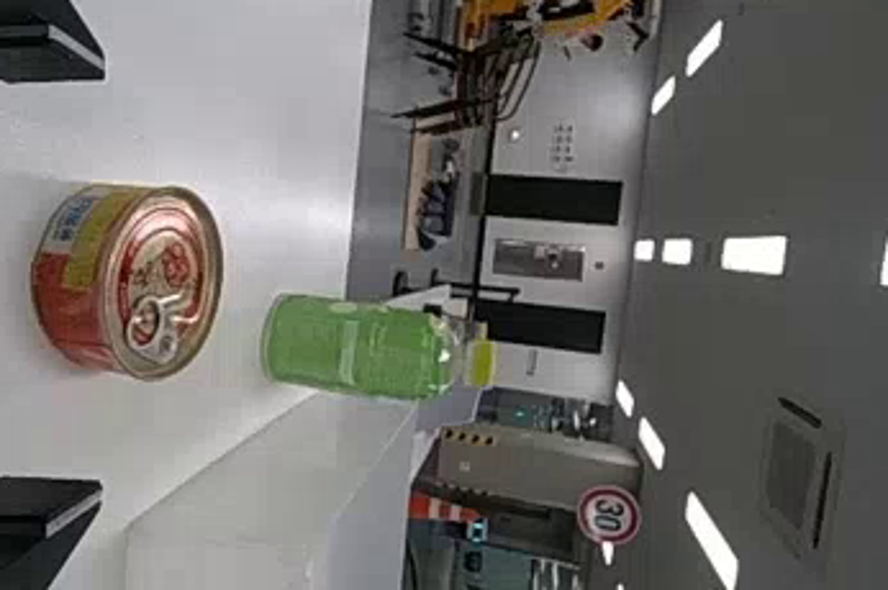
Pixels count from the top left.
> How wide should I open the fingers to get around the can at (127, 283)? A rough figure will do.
It measures about 7 centimetres.
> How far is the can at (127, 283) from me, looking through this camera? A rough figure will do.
Close to 20 centimetres.
